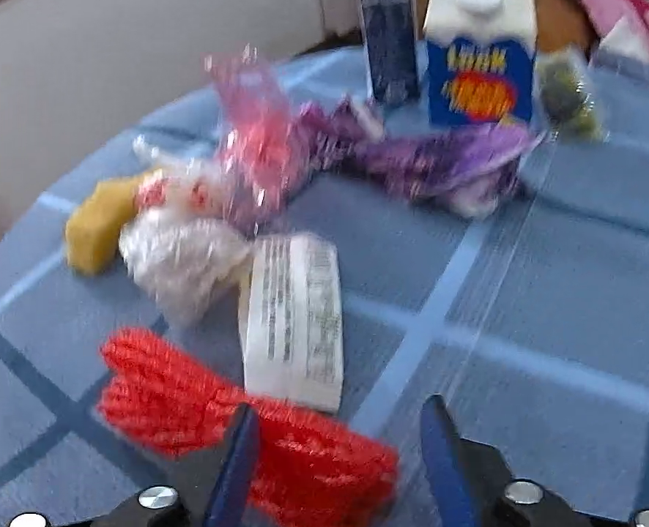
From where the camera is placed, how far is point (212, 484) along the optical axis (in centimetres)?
8.0

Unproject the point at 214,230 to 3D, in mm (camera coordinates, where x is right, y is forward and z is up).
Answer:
(-45, 181, 14)

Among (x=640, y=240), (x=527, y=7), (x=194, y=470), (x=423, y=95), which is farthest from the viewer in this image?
(x=423, y=95)

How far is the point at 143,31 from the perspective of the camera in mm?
1379

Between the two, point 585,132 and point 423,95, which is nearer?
point 585,132

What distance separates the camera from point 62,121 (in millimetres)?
1217

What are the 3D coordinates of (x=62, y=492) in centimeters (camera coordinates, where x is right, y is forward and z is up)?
(-10.1, 13.5, -8.5)

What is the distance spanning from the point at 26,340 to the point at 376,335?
17.8cm

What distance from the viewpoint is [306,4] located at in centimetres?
212.1

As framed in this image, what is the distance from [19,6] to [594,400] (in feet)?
4.973

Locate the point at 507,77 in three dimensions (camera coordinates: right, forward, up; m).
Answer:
(0.119, 0.262, 0.124)

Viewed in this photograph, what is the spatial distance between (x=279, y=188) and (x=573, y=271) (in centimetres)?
14.3

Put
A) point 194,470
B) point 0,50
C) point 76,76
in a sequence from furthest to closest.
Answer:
point 76,76, point 0,50, point 194,470

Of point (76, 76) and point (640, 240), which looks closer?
point (640, 240)

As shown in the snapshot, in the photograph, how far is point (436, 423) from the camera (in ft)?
0.336

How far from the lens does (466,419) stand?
14.5cm

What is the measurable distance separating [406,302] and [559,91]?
0.782 ft

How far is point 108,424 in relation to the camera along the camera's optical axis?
161 millimetres

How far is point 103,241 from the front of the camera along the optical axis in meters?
0.228

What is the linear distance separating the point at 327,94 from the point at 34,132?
120.3 centimetres

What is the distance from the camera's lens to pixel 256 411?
112 mm

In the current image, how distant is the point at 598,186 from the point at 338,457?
22.2 cm

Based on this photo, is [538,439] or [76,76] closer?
[538,439]
